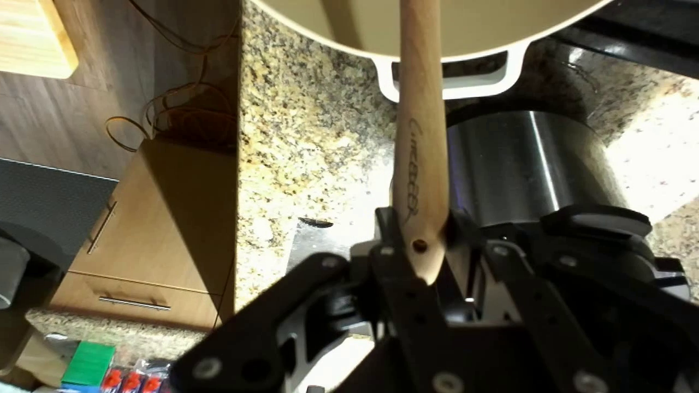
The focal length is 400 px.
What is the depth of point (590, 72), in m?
0.408
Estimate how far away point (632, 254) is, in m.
0.313
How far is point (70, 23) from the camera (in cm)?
136.5
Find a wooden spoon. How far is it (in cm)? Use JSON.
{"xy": [420, 131], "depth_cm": 16.5}
